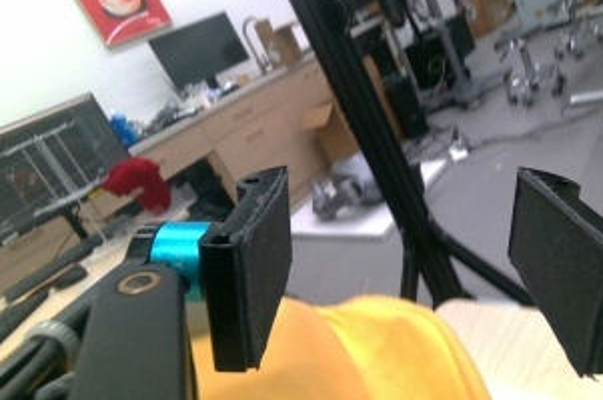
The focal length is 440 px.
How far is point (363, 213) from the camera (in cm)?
230.7
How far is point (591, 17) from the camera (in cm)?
347.7
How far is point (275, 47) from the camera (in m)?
2.977
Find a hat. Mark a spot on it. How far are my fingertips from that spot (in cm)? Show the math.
Where the fingertips would meet: pixel (398, 210), depth: about 11.4 cm
Hat: pixel (135, 175), depth: about 133.8 cm
Ahead = object depth - fingertip depth = 133.8 - 11.4 = 122.4 cm
Right of the fingertips: about -70.6 cm
Down from the fingertips: about -2.8 cm
Straight-line distance = sqrt(ahead^2 + right^2 + down^2) = sqrt(122.4^2 + (-70.6)^2 + (-2.8)^2) = 141.3 cm
